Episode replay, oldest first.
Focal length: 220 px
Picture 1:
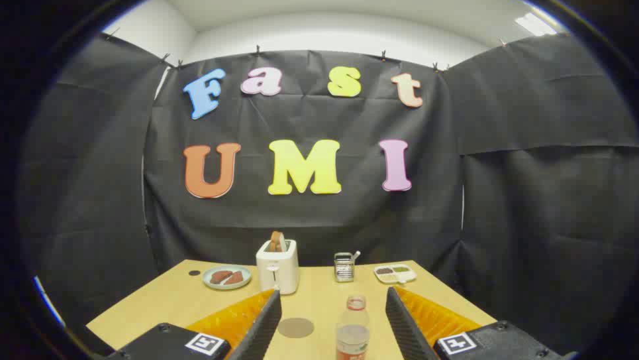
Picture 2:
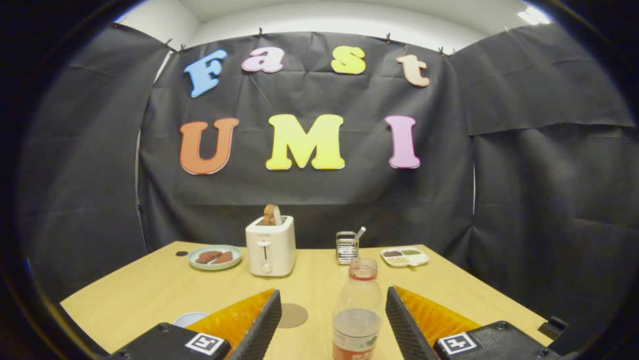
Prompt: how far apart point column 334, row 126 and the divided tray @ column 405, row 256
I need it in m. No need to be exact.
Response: 0.70 meters

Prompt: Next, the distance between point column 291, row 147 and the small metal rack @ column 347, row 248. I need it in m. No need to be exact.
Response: 0.55 meters

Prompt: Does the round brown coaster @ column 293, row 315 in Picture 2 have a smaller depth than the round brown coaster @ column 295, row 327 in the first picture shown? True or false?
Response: true

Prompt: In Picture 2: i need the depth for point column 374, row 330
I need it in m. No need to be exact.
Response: 0.18 meters

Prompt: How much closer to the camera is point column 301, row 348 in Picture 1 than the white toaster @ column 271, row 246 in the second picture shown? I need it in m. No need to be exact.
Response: 0.20 meters

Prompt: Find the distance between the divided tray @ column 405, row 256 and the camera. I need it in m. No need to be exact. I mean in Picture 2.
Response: 0.63 meters

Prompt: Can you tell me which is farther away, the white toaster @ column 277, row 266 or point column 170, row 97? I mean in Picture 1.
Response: point column 170, row 97

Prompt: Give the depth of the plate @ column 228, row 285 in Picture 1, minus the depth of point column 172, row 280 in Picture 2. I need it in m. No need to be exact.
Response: 0.16 meters

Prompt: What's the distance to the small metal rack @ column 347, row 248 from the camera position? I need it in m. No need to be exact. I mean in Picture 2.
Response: 0.65 meters

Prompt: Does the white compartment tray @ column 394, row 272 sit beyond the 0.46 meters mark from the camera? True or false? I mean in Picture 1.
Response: true

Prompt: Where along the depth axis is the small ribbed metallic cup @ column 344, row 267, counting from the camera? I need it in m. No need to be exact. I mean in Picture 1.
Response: 0.72 meters

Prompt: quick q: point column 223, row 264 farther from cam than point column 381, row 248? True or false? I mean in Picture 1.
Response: false

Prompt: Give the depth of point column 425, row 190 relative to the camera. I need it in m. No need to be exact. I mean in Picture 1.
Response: 1.05 meters

